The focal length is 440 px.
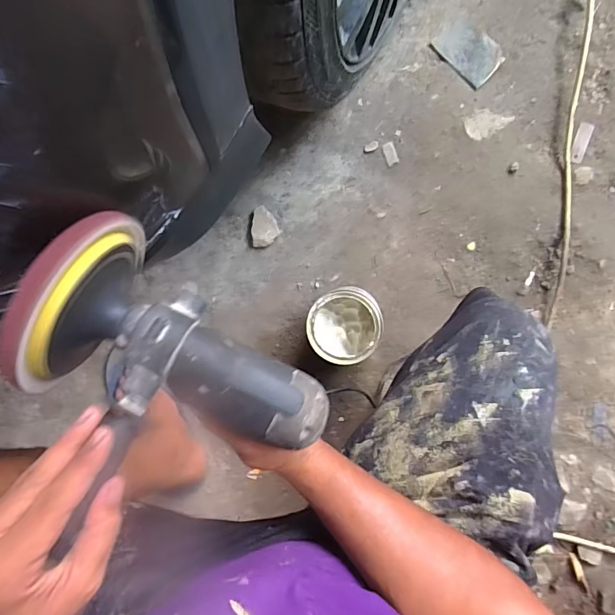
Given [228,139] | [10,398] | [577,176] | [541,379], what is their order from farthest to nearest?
[10,398] > [577,176] > [541,379] > [228,139]

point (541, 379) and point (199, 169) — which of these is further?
point (541, 379)

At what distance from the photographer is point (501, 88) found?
2.348 feet

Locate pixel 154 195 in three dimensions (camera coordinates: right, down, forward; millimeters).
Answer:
(-127, -93, 357)

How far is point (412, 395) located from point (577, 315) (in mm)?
403

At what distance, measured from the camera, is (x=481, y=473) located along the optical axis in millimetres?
418

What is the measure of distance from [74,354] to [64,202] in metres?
0.138

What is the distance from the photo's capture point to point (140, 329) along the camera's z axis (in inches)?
12.08

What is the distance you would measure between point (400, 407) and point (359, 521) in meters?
0.152

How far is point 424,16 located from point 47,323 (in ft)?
2.490

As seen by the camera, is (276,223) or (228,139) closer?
(228,139)

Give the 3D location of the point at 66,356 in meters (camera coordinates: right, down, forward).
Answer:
(-0.173, 0.035, 0.312)

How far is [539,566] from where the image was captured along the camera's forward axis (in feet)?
2.385

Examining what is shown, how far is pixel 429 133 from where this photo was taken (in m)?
0.725

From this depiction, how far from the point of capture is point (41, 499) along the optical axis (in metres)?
0.259

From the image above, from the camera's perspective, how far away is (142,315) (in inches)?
12.16

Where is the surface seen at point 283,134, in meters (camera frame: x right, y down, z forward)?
(-0.042, -0.296, 0.741)

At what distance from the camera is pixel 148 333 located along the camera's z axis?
302mm

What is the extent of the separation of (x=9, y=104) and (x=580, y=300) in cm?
79.1

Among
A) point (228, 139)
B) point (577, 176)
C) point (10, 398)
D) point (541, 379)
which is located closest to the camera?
point (228, 139)

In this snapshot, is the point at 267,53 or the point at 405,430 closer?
the point at 267,53

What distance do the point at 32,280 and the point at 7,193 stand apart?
5.6cm

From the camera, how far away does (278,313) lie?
760 millimetres
